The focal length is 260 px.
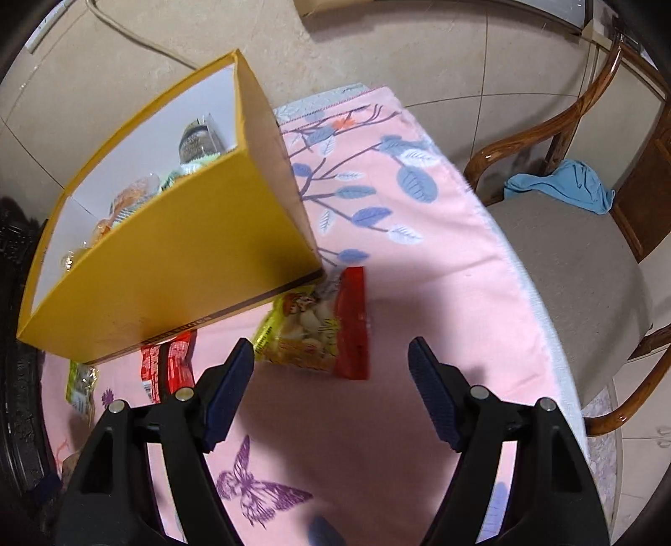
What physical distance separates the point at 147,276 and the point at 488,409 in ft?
0.524

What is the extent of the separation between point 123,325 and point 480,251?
269mm

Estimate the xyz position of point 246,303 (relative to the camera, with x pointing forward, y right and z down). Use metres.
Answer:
(0.174, -0.061, 0.020)

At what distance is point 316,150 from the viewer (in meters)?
0.245

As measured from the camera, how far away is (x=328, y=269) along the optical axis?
0.183 metres

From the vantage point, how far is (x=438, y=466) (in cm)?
11.5

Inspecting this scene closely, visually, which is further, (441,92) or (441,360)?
(441,92)

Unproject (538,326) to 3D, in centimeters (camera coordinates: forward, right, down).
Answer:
(13.1, 13.9, 3.5)

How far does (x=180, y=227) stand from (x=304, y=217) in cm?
10.5

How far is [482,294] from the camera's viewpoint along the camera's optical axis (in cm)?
15.1

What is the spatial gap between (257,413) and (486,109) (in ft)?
2.062

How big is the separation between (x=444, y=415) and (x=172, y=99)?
1.113 ft

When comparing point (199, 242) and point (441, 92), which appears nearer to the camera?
point (199, 242)

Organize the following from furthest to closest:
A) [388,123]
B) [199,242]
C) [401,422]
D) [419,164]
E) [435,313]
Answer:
[388,123] > [419,164] > [435,313] > [401,422] > [199,242]

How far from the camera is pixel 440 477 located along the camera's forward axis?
4.39 inches

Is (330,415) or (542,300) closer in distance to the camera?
(330,415)

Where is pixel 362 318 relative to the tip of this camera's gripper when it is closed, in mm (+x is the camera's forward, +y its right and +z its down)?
(27, 17, -10)

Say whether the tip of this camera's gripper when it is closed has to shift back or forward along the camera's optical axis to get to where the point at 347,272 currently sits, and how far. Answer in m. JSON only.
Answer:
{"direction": "forward", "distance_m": 0.034}

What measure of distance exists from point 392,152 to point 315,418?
0.746 feet

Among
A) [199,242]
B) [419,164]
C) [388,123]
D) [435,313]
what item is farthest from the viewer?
[388,123]

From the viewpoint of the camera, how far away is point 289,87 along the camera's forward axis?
0.293m

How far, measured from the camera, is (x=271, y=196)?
99mm

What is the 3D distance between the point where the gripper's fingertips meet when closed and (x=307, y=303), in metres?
0.035

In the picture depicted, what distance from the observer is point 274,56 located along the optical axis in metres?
0.243

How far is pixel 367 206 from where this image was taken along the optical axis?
199mm

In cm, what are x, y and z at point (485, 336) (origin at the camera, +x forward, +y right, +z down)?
(14.0, 9.6, 3.9)

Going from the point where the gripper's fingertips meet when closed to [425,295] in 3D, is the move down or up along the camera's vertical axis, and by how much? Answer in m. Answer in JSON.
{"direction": "up", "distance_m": 0.023}
